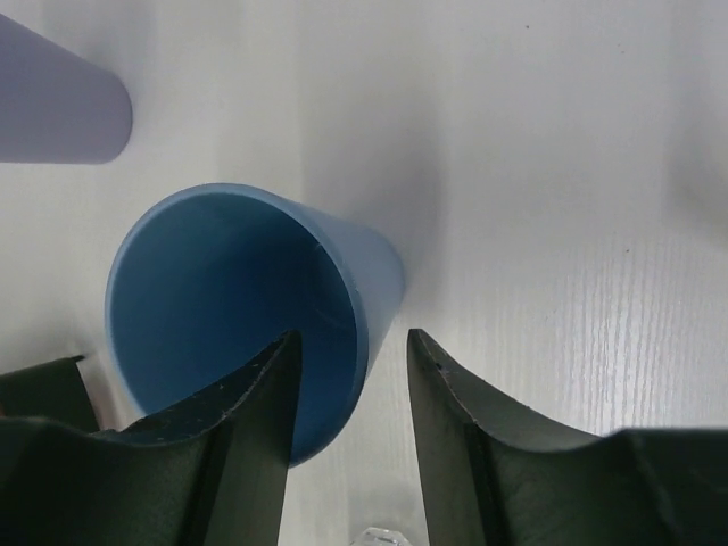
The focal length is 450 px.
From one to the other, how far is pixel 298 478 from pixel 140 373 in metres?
0.162

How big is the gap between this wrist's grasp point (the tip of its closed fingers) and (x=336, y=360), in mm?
57

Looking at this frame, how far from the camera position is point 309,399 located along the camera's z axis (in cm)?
16.0

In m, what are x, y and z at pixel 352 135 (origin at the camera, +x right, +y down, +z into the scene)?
(-0.006, -0.076, 0.241)

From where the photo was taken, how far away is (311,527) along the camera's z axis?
27.5 centimetres

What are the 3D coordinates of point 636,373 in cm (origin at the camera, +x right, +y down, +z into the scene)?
(13.3, 4.7, 21.5)

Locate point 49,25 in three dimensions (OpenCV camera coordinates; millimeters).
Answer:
(-205, -164, 288)

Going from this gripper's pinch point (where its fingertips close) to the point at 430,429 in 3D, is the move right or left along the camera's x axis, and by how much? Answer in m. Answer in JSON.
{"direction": "right", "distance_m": 0.018}

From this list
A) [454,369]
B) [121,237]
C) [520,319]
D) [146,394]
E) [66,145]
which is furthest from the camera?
[121,237]

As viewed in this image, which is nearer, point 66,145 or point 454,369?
point 454,369

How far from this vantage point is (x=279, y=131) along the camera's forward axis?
253 millimetres

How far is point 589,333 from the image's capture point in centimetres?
21.9

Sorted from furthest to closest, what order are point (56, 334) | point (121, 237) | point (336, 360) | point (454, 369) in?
point (56, 334) → point (121, 237) → point (336, 360) → point (454, 369)

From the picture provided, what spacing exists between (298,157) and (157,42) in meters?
0.118

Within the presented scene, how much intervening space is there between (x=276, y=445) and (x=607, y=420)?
0.187 m

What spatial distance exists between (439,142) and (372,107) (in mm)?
41

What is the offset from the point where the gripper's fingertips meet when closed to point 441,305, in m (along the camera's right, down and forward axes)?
(0.045, -0.005, 0.089)

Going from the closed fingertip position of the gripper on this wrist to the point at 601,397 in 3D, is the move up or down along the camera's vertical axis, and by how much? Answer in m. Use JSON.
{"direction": "down", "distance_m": 0.040}

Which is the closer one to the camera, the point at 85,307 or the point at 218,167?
the point at 218,167

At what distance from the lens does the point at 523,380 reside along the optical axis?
0.230m

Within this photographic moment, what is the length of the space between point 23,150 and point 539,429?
0.279 metres

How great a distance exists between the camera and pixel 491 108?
0.220 meters

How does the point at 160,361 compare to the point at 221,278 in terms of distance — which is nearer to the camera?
the point at 160,361

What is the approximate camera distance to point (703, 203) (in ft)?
0.655

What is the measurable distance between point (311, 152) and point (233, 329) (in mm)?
113

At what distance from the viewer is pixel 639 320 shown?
0.695 feet

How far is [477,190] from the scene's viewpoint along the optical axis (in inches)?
8.91
